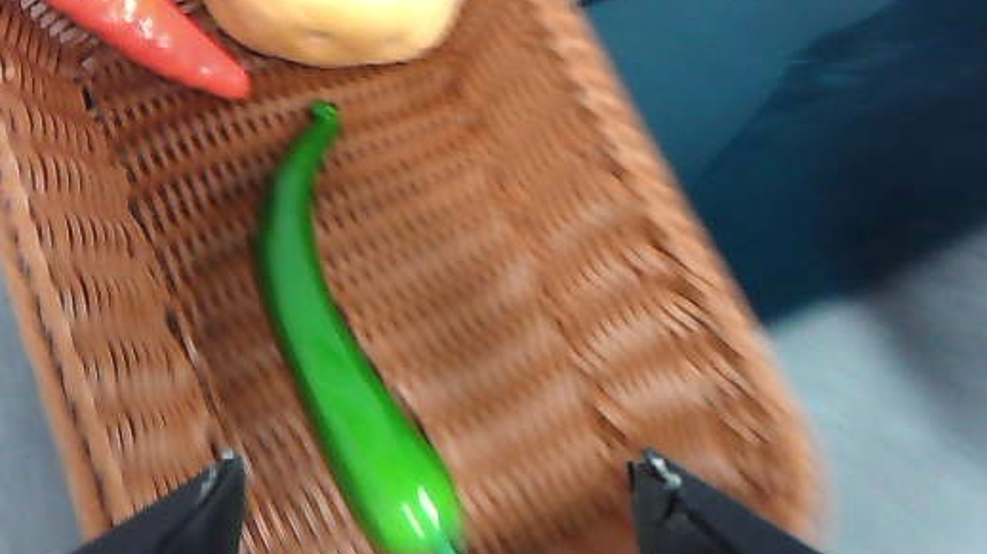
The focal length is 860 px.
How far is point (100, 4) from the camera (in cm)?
28.3
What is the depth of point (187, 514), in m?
0.108
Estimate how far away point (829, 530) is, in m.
0.310
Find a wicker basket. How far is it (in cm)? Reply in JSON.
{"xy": [618, 345], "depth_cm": 29.3}
